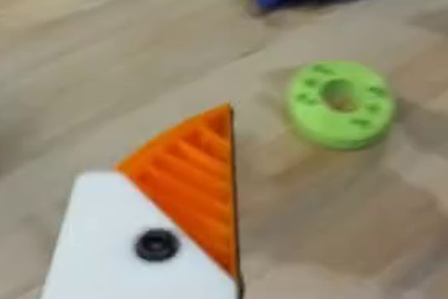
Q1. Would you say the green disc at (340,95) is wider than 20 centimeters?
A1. No.

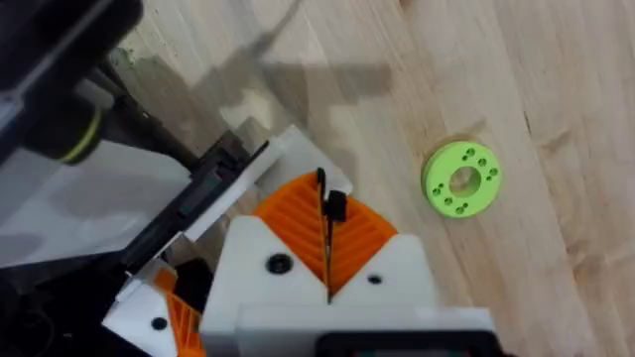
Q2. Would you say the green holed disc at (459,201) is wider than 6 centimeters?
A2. Yes.

